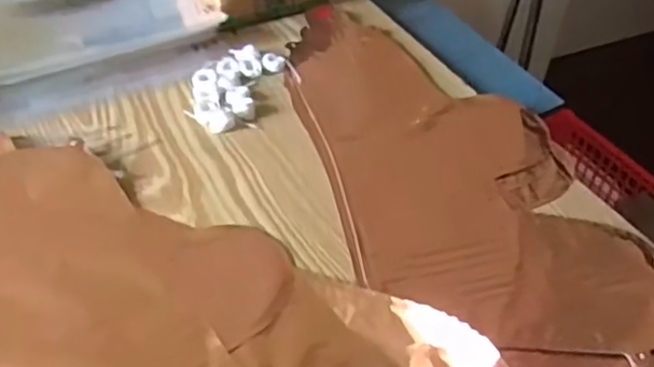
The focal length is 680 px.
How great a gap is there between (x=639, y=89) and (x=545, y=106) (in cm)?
158.4

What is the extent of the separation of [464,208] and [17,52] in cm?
43.3

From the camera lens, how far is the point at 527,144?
587 mm

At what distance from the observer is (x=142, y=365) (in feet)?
1.39

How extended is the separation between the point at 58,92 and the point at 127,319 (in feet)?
0.86

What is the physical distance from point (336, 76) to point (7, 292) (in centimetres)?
33.9

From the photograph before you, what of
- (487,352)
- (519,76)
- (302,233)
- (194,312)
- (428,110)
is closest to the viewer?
(487,352)

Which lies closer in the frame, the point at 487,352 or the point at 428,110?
the point at 487,352

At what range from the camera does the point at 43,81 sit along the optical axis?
0.63 metres

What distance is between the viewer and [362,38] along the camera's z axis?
2.260 ft

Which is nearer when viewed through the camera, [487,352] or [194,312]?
[487,352]

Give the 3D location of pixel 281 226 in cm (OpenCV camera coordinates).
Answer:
(-3.2, 3.2, 50.8)

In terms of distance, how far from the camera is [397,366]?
16.46 inches

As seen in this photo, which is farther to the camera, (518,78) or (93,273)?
(518,78)

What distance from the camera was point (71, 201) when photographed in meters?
0.52

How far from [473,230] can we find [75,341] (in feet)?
0.95

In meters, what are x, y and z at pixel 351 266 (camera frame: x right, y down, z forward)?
(0.019, 0.060, 0.485)

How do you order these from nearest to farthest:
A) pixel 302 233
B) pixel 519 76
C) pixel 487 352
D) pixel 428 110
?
pixel 487 352, pixel 302 233, pixel 428 110, pixel 519 76

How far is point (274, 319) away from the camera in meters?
0.45

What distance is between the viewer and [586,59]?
2.17 m

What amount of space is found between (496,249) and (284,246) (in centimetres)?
15.9

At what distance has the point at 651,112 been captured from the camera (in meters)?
2.03

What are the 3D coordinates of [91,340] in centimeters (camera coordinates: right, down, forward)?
(-14.6, 9.9, 43.7)
